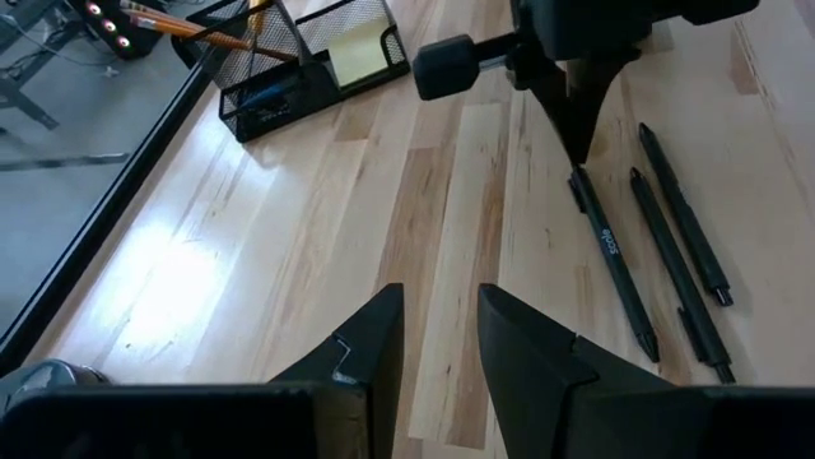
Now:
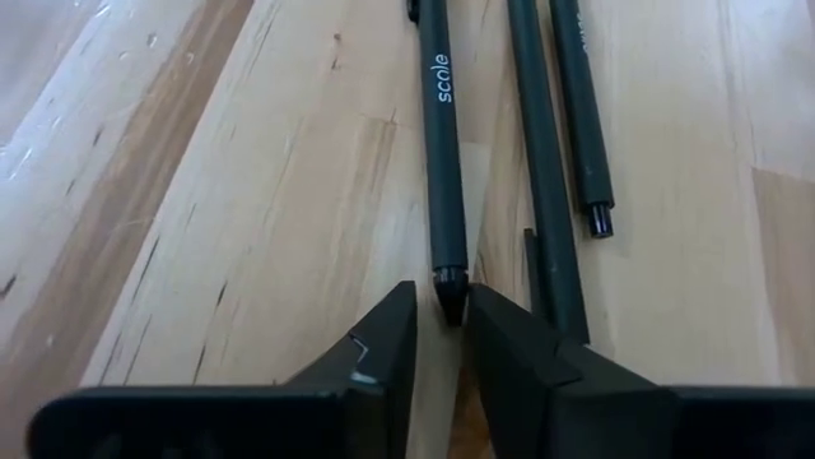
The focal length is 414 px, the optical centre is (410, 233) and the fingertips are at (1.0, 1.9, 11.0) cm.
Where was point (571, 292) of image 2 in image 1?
[712, 337]
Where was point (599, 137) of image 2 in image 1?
[709, 250]
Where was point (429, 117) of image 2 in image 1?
[608, 262]
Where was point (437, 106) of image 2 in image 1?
[611, 255]
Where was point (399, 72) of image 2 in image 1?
[583, 240]
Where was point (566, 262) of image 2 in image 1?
[705, 322]
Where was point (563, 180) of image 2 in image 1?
[693, 280]
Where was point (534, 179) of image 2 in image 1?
[673, 279]
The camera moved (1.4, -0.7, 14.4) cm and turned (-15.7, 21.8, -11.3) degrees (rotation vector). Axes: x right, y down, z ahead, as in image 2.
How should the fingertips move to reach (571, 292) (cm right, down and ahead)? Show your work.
Same point in image 1: (712, 337)
Lens distortion: too large to triangulate
Estimated depth ≈ 10.7 cm
Right of the camera = (x − centre x) × depth / focal length = (571 − 410) × 10.7 / 414 = 4.2 cm
Down from the camera = (y − centre y) × depth / focal length = (292 − 233) × 10.7 / 414 = 1.5 cm
Offset = (right, down, depth) − fingertips = (4.2, 1.5, 10.7) − (1.0, 1.9, 11.0) = (3.2, -0.4, -0.3) cm
Between the fingers? maybe
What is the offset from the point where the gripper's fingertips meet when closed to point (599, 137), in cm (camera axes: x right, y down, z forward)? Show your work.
Same point in image 1: (709, 250)
Lens distortion: small
With the camera's turn undone = (709, 250) rotated by (15.7, -21.8, 11.3) degrees = (518, 177)
Parallax in x = 518 − 599 = -81 px
Pixels from centre = 518 − 410 = 108 px
Depth = (focal length × move right − pixels from centre × move ahead) / parallax = (414 × 1.4 − 108 × 14.4) / (-81) = (579.6 − 1555.2) / (-81) = -975.6 / (-81) = 12.0 cm
Right of the camera = (x − centre x) × depth / focal length = (599 − 410) × 12.0 / 414 = 5.5 cm
Down from the camera = (y − centre y) × depth / focal length = (137 − 233) × 12.0 / 414 = -2.8 cm
Offset = (right, down, depth) − fingertips = (5.5, -2.8, 12.0) − (1.0, 1.9, 11.0) = (4.5, -4.7, 1.0) cm
Between the fingers? no
